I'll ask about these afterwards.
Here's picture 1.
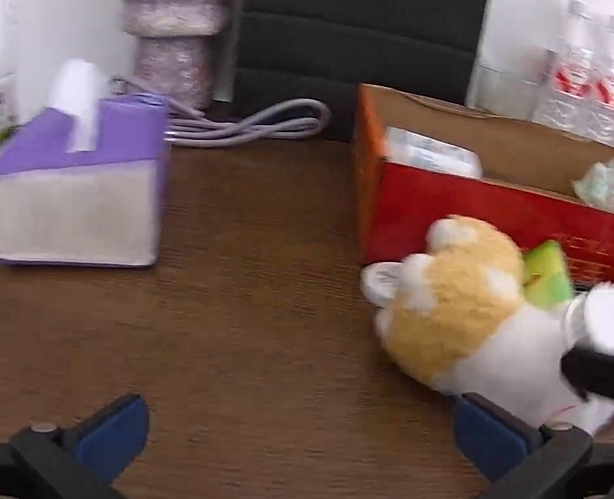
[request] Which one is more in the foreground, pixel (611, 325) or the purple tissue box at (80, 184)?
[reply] pixel (611, 325)
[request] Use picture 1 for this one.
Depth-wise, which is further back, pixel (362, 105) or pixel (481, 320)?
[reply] pixel (362, 105)
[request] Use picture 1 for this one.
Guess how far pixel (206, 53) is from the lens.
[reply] 52.0 centimeters
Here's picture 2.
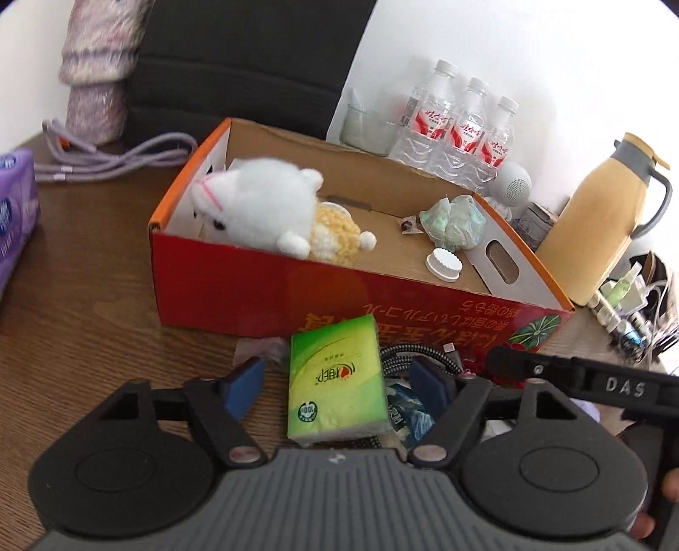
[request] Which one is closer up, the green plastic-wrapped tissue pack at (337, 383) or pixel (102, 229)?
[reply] the green plastic-wrapped tissue pack at (337, 383)
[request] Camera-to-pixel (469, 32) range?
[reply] 34.0 centimeters
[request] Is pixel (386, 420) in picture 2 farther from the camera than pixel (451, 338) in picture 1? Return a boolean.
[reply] false
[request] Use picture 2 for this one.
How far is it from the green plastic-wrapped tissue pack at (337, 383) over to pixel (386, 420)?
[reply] 3.1 centimeters
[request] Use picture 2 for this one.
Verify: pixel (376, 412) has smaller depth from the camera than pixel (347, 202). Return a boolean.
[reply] true
